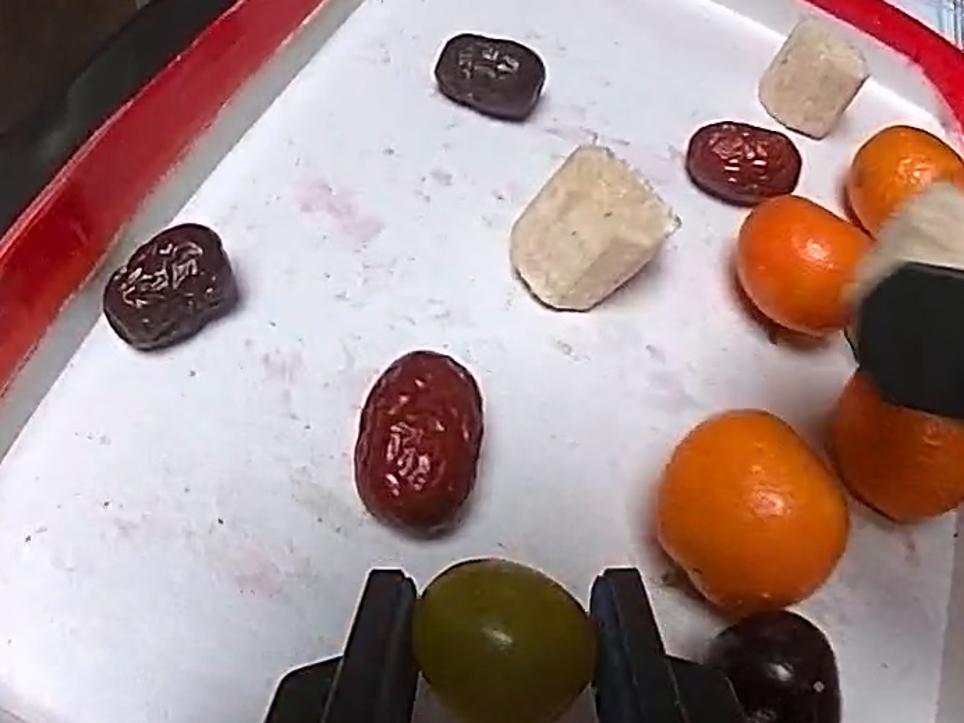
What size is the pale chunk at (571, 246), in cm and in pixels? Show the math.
Real size ~ 3.3 cm
Endpoints: (529, 289), (640, 177)
Size in pixels = sqrt((640 - 529)**2 + (289 - 177)**2) = 158 px
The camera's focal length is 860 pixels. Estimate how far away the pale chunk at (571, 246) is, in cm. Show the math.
Depth = focal length * real size / size in pixels = 860 * 3.3 / 158 = 18.0 cm
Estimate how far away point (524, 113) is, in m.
0.21
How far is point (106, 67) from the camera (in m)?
0.21
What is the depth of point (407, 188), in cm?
19.3
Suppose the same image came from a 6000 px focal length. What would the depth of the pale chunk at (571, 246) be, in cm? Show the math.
Depth = focal length * real size / size in pixels = 6000 * 3.3 / 158 = 125.3 cm
